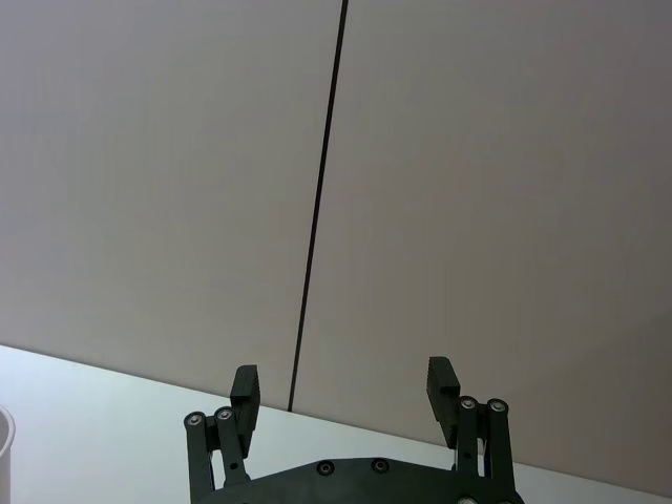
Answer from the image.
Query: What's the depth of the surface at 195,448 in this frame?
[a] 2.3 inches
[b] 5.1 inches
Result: [b] 5.1 inches
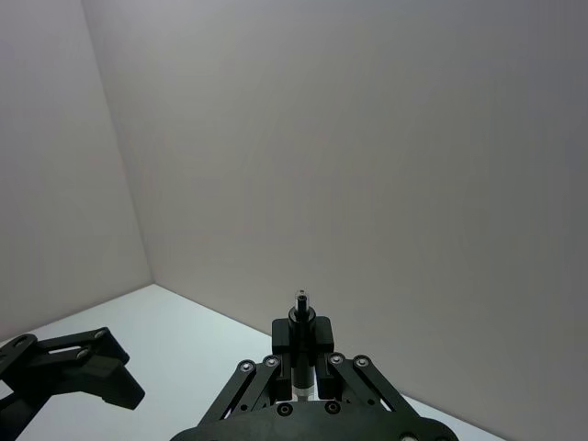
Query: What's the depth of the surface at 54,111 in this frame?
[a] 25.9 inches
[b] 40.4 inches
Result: [a] 25.9 inches
